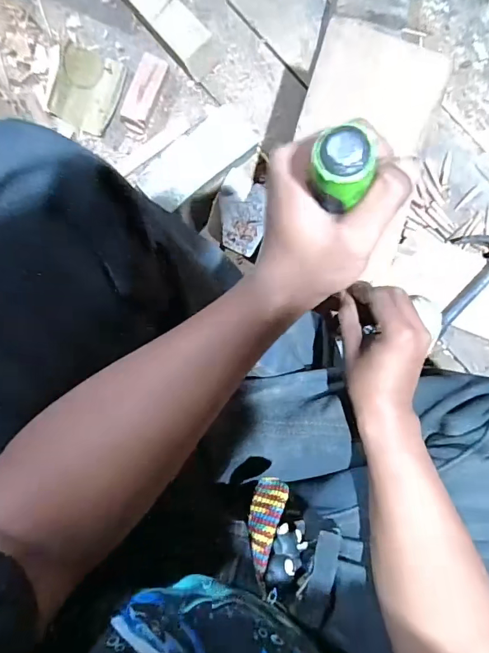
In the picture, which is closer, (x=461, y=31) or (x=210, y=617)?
(x=210, y=617)

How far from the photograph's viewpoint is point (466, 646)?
0.303m

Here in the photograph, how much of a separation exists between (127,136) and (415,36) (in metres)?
0.436

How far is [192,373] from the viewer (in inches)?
9.76

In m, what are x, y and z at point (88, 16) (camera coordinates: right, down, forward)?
(-0.211, -0.420, 0.584)

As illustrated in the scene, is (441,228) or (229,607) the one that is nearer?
(229,607)

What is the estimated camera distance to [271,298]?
0.833ft

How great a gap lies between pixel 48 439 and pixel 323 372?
0.277 metres

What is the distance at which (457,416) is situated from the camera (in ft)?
1.348

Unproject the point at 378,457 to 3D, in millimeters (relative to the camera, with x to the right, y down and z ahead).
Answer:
(115, 113, 371)

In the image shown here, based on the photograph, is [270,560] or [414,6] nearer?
[270,560]

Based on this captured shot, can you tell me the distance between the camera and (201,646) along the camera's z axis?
24.9 cm

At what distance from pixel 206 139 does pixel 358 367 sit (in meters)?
0.399

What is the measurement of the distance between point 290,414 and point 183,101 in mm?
461

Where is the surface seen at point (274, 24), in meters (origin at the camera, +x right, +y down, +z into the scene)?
(0.043, -0.429, 0.612)

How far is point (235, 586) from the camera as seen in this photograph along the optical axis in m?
0.348

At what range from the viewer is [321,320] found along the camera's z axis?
1.638 feet

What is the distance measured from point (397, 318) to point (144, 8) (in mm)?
539

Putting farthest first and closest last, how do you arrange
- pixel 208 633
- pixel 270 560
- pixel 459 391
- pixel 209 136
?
pixel 209 136
pixel 459 391
pixel 270 560
pixel 208 633

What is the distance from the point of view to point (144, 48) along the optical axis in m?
0.600

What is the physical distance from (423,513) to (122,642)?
0.244 m

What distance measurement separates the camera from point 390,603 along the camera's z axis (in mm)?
345

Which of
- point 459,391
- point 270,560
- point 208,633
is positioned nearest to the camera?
point 208,633
